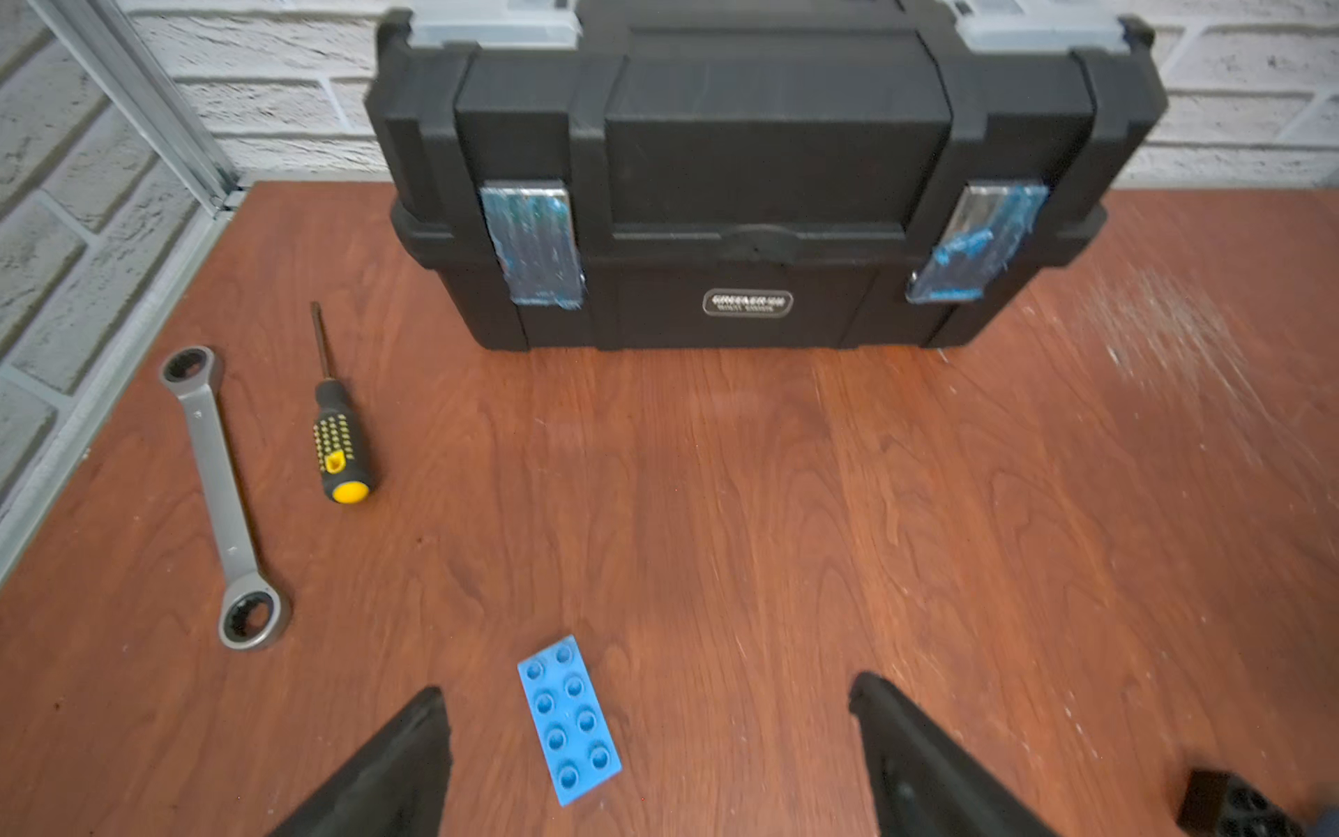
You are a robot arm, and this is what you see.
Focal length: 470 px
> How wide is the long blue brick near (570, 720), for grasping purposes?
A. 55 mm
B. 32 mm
B
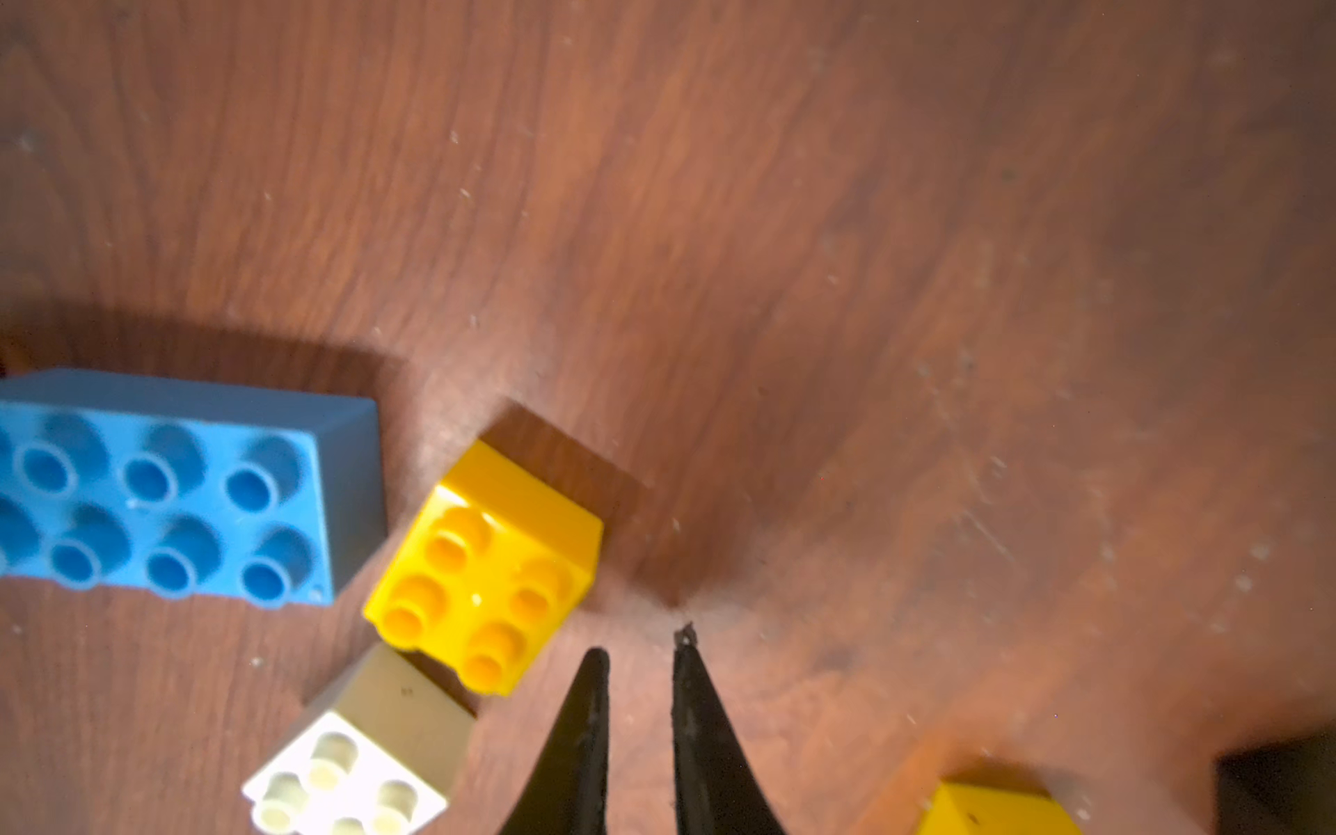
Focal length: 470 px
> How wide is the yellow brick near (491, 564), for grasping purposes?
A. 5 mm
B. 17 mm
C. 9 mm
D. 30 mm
D
